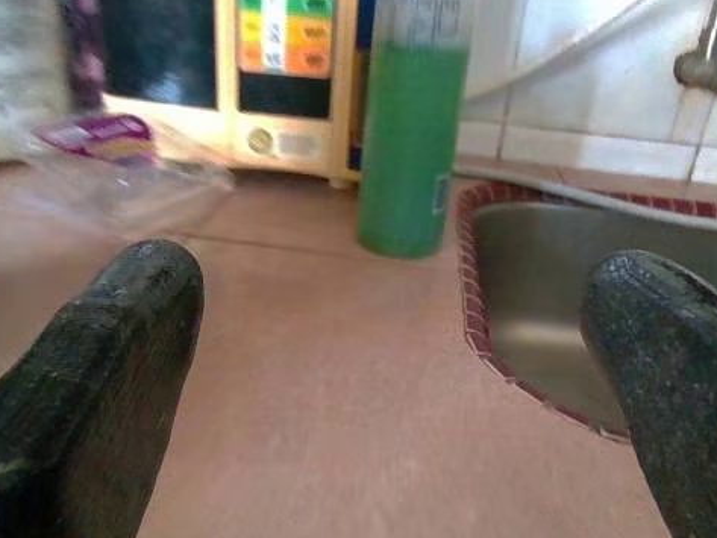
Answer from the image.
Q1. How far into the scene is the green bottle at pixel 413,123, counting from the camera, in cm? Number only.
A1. 34.8

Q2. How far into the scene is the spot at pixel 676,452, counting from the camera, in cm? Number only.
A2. 7.9

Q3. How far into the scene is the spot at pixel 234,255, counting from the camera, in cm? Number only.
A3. 37.4

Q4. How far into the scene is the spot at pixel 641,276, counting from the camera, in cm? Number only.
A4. 9.1

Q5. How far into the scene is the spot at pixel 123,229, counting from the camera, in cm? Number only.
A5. 38.7

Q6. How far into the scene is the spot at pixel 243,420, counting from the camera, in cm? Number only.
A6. 25.1

